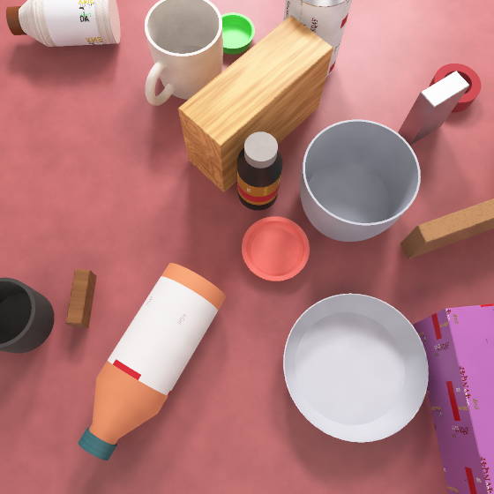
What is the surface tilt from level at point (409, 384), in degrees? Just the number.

50

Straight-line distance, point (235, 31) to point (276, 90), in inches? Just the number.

7.4

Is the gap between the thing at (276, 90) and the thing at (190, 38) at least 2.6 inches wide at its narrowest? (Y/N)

N

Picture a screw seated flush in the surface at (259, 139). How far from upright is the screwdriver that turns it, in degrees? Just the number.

0

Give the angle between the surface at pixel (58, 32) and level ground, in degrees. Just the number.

72

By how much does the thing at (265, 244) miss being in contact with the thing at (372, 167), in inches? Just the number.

0.5

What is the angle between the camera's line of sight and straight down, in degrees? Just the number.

18

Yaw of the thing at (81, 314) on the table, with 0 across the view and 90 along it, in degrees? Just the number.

87

